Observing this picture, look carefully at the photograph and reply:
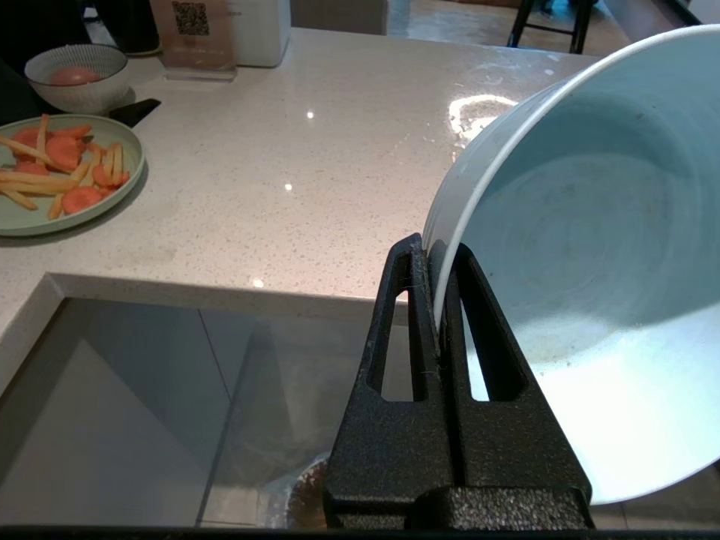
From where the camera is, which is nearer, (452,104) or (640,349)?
(640,349)

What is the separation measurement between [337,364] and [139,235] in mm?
914

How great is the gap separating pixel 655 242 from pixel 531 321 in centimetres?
6.7

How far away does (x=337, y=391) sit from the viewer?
1.290 meters

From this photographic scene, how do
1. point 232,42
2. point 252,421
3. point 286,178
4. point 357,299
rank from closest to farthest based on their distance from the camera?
point 357,299
point 286,178
point 232,42
point 252,421

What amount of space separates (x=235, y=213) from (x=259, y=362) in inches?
35.13

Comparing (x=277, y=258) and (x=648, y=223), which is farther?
(x=277, y=258)

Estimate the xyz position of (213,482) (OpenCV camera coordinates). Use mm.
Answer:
(-339, 490, 1128)

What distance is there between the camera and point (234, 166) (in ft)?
1.903

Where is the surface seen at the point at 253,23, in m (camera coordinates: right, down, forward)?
(-0.150, -0.347, 0.697)

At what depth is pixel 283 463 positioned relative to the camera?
1.160 metres

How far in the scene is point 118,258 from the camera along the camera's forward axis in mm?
475

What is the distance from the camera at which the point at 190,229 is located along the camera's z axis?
50.5 cm

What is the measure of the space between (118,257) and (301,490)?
57.3 centimetres

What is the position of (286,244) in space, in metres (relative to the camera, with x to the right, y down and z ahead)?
(-0.074, -0.025, 0.495)

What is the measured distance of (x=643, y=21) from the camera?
11.244ft

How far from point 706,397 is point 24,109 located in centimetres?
74.0

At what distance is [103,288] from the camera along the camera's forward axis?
18.53 inches

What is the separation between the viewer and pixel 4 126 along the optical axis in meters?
0.568

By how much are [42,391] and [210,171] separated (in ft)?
0.939

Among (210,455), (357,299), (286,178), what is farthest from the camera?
(210,455)

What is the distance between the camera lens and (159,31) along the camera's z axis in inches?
27.15
